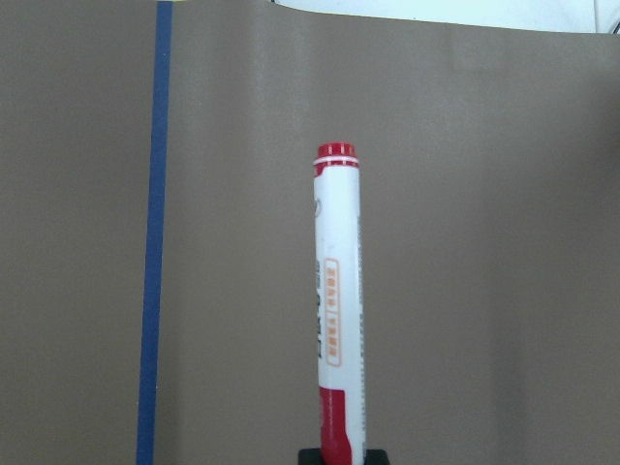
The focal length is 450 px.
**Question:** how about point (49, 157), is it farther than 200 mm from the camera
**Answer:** Yes.

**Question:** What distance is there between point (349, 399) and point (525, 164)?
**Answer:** 286 mm.

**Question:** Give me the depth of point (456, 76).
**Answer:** 352 mm.

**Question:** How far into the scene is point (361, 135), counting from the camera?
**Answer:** 336 mm.

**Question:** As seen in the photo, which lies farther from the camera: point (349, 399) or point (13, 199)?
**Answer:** Point (13, 199).

